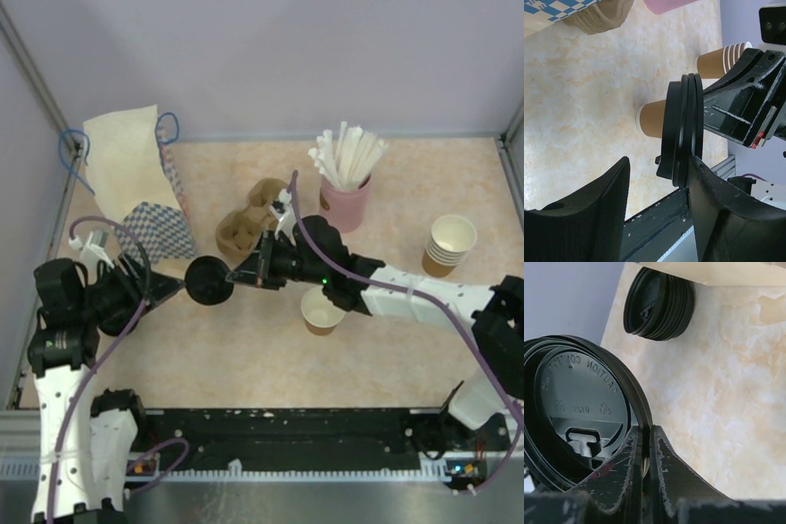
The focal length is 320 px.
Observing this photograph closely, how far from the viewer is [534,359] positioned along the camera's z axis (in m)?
0.17

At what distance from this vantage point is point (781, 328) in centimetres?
29.6

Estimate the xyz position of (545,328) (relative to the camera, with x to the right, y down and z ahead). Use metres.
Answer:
(-0.212, -0.125, 0.620)

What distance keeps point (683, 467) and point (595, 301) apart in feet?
1.94

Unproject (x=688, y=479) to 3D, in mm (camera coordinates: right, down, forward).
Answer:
(9, 23, 86)

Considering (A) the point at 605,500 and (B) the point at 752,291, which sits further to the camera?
(B) the point at 752,291

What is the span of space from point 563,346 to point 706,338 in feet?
0.81

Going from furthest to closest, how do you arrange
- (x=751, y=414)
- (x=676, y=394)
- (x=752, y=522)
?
(x=676, y=394)
(x=751, y=414)
(x=752, y=522)

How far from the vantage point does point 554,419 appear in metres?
0.18

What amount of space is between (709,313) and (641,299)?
0.10 metres

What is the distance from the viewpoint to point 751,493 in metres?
0.32

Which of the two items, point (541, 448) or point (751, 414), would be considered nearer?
point (541, 448)

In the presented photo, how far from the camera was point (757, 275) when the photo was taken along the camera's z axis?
11.51 inches

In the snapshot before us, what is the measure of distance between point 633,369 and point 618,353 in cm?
6.1

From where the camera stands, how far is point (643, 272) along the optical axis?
0.41 metres

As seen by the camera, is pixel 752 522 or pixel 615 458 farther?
pixel 615 458

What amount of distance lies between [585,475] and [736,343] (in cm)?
22.5

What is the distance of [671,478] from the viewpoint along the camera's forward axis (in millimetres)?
87

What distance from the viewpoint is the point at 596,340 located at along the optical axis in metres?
0.69

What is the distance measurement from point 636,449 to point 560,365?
0.08 m

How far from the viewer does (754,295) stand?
32.3 centimetres

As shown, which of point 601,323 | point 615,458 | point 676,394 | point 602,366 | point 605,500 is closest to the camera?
point 605,500

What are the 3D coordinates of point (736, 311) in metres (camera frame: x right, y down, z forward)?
(0.087, -0.087, 0.341)
